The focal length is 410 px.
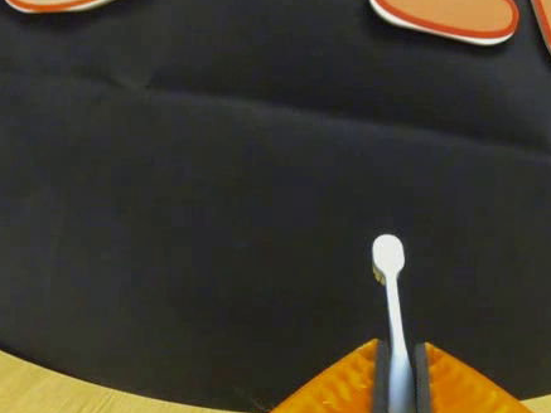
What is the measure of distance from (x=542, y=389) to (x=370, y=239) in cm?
30.9

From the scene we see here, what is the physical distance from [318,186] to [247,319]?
137 mm

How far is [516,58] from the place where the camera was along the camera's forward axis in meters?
0.257

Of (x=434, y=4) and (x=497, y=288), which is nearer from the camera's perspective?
(x=434, y=4)

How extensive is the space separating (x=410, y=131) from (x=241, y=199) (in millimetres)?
139

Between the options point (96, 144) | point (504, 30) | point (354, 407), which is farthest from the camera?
point (96, 144)

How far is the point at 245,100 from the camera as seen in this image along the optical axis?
28.5 centimetres

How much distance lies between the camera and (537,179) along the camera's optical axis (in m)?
0.281

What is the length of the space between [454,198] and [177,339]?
27.0 cm

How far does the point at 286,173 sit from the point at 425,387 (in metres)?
0.217

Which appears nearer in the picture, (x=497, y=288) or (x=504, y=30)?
(x=504, y=30)

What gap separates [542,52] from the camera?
25.3 cm

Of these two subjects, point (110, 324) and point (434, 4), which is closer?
point (434, 4)

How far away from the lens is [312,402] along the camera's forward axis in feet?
0.325

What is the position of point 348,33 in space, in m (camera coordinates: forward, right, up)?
(0.267, 0.048, 0.144)

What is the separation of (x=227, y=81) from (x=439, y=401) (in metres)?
0.264

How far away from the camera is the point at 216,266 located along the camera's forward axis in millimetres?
314

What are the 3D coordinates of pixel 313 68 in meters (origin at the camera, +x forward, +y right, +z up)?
(0.276, 0.024, 0.113)

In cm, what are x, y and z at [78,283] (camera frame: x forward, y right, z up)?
(32.4, -17.9, -8.0)

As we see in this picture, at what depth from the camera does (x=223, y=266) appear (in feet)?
1.029

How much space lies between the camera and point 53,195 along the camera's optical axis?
12.21 inches

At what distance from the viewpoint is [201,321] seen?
12.81 inches

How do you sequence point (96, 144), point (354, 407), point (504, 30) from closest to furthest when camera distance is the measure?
1. point (354, 407)
2. point (504, 30)
3. point (96, 144)
